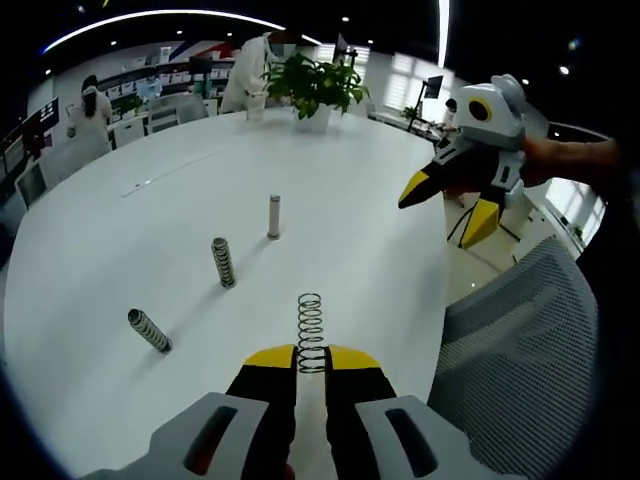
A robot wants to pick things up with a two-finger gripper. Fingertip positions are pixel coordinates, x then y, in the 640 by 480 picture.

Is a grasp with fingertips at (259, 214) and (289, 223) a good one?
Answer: Yes

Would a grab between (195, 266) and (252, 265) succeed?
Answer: Yes

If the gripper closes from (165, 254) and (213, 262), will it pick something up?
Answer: No

